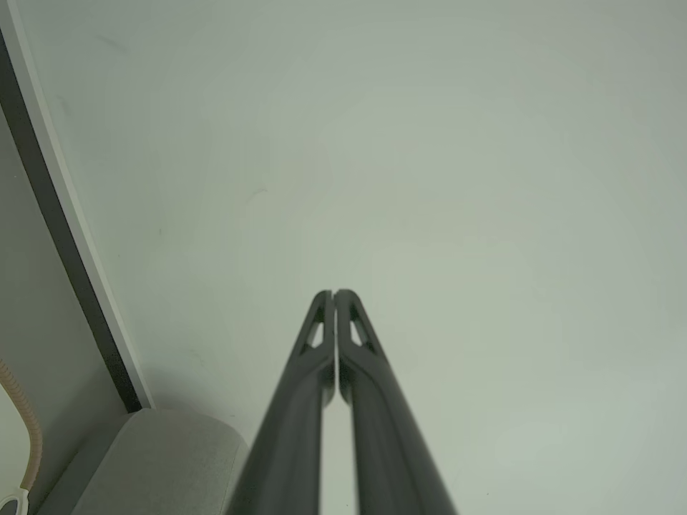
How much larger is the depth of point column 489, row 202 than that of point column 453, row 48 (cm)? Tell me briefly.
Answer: Around 10.1 centimetres, I think.
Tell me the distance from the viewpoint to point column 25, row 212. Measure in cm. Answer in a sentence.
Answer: I'd estimate 54.3 centimetres.
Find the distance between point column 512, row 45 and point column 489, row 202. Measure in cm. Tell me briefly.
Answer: Best guess: 22.1 centimetres.
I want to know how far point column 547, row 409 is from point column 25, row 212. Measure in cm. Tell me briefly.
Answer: Roughly 112.5 centimetres.
